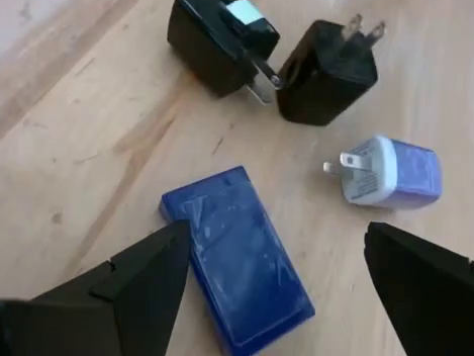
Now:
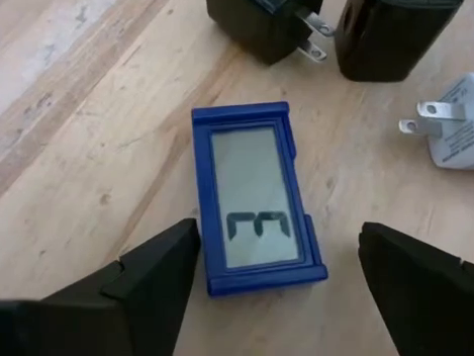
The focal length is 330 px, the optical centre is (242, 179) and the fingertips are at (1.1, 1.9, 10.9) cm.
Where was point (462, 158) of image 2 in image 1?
[366, 198]
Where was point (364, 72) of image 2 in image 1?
[299, 118]
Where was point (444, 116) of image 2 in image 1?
[357, 167]
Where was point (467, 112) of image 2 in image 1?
[373, 165]
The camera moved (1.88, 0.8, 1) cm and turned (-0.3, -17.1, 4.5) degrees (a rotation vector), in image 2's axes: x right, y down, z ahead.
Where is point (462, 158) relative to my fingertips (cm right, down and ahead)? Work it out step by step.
Match in image 1: (366, 198)
Lens distortion: small
With the camera's turn undone = (366, 198) rotated by (0.3, 17.1, -4.5) degrees = (498, 184)
Disparity in x = 498 - 462 = 36 px
Pixels from centre = 498 - 242 = 256 px
Depth = (focal length * move right - pixels from centre * move ahead) / disparity = (330 * 1.88 - 256 * 1) / 36 = (620.4 - 256) / 36 = 364.4 / 36 = 10.1 cm
Right of the camera = (x - centre x) * depth / focal length = (462 - 242) * 10.1 / 330 = 6.7 cm
Down from the camera = (y - centre y) * depth / focal length = (158 - 179) * 10.1 / 330 = -0.6 cm
Offset = (right, down, depth) - fingertips = (6.7, -0.6, 10.1) - (1.1, 1.9, 10.9) = (5.6, -2.5, -0.8) cm
Between the fingers? no
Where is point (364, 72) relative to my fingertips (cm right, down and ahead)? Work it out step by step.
Match in image 1: (299, 118)
Lens distortion: small
With the camera's turn undone = (299, 118) rotated by (0.3, 17.1, -4.5) degrees = (404, 101)
Disparity in x = 404 - 364 = 40 px
Pixels from centre = 404 - 242 = 162 px
Depth = (focal length * move right - pixels from centre * move ahead) / disparity = (330 * 1.88 - 162 * 1) / 40 = (620.4 - 162) / 40 = 458.4 / 40 = 11.5 cm
Right of the camera = (x - centre x) * depth / focal length = (364 - 242) * 11.5 / 330 = 4.3 cm
Down from the camera = (y - centre y) * depth / focal length = (72 - 179) * 11.5 / 330 = -3.7 cm
Offset = (right, down, depth) - fingertips = (4.3, -3.7, 11.5) - (1.1, 1.9, 10.9) = (3.2, -5.6, 0.6) cm
Between the fingers? no
